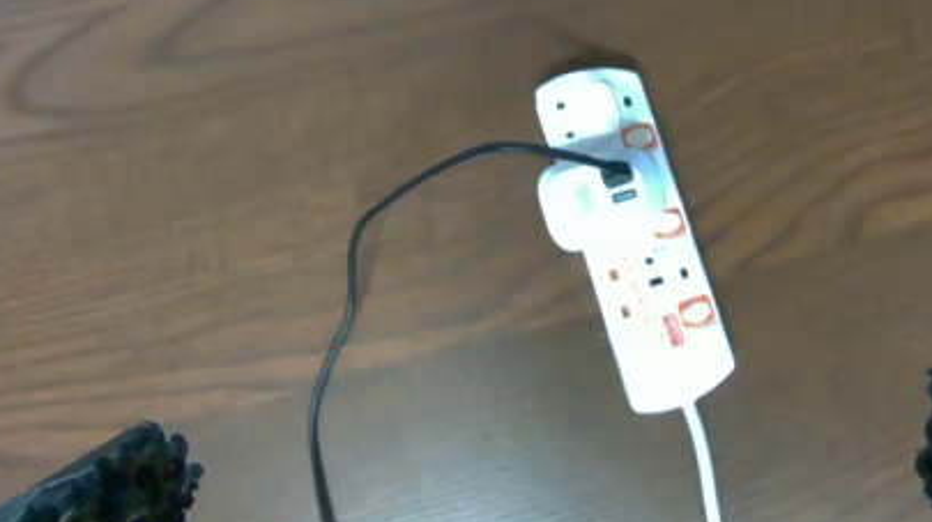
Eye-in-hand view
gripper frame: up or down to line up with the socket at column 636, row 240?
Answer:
down
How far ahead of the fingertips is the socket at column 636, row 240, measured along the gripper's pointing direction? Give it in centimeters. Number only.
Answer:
31.8
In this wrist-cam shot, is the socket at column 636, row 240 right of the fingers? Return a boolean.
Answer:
True
